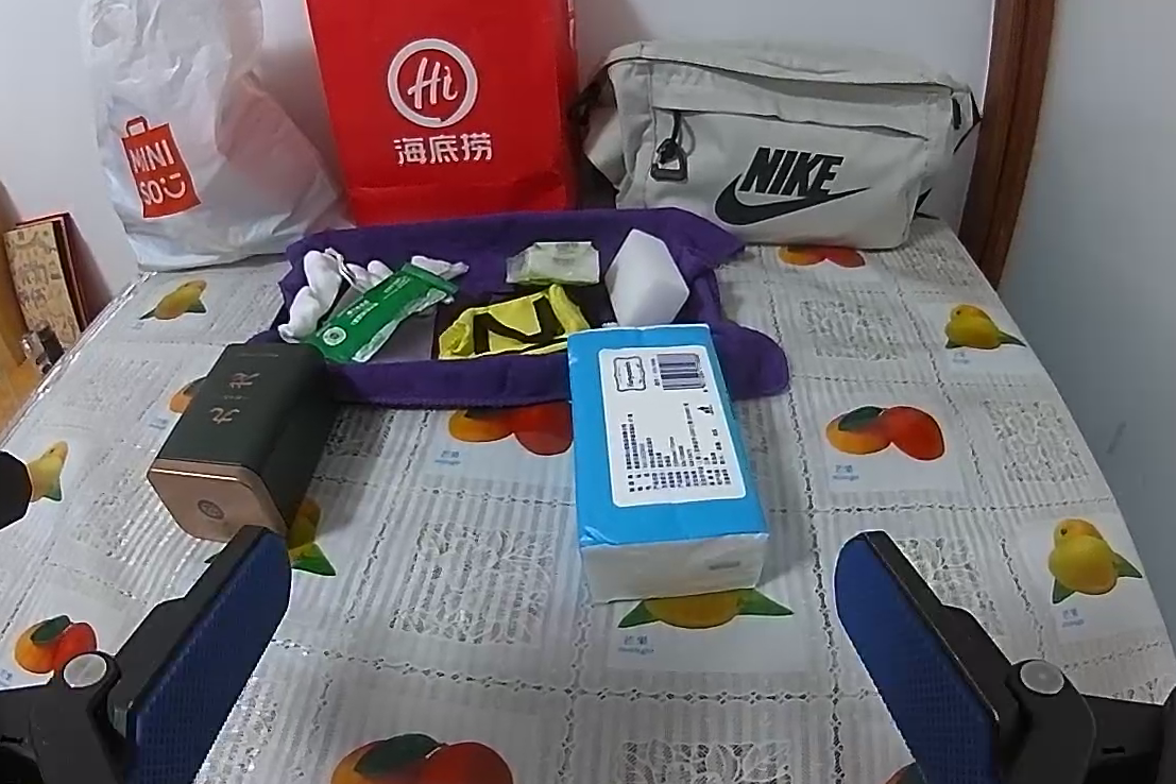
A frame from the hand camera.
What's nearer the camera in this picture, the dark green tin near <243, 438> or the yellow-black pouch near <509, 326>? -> The dark green tin is in front.
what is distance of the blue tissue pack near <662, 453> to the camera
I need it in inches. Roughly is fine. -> Approximately 13 in.
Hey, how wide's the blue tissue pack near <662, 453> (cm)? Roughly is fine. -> 9 cm, roughly.
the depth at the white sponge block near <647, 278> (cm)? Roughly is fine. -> The depth is 44 cm.
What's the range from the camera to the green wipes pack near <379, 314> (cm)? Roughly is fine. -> The green wipes pack near <379, 314> sits about 47 cm away.
